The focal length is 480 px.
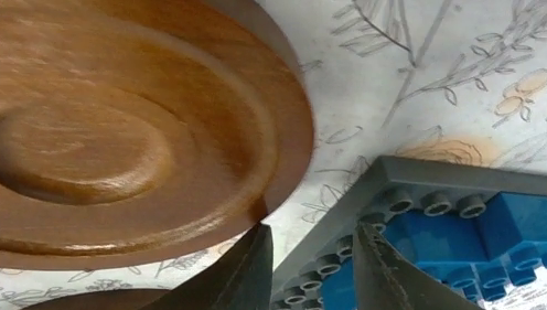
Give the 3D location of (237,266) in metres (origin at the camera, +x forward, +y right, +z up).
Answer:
(0.101, -0.007, -0.024)

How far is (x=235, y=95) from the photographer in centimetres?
10.1

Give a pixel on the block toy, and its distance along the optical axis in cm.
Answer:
(471,243), 16.1 cm

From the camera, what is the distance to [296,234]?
184 mm

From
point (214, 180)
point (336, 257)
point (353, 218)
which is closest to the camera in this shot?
point (214, 180)

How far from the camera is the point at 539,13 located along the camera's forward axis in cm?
10.7

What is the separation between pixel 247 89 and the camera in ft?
0.327

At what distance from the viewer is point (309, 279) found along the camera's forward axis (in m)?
0.192

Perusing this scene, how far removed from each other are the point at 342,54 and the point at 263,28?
24 millimetres

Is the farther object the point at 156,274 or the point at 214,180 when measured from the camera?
the point at 156,274

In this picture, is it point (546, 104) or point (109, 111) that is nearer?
point (109, 111)

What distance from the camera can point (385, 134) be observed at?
0.137m

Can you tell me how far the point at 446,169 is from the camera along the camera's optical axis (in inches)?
6.04

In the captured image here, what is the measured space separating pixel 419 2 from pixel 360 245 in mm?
59

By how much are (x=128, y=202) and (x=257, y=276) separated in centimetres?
4.4

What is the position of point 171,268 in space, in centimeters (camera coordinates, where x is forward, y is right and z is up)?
(19.1, -4.0, -4.5)

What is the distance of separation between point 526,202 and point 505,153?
2.1 centimetres

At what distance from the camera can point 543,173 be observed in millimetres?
173
